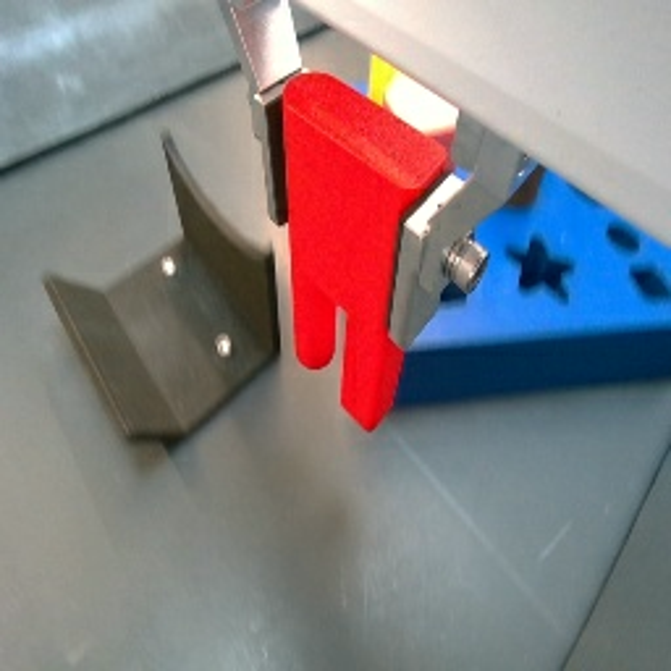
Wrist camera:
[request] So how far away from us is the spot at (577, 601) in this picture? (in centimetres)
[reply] The camera is 21.8 cm from the spot at (577, 601).
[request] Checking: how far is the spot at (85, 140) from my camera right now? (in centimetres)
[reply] Its depth is about 40.7 cm.
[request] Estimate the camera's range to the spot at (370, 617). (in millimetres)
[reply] The spot at (370, 617) sits about 211 mm away.
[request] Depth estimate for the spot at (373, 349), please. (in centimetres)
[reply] It's about 15.5 cm away.
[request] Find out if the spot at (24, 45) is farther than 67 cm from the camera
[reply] No.
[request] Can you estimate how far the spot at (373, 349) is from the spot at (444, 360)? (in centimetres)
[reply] Estimated: 10.3 cm.
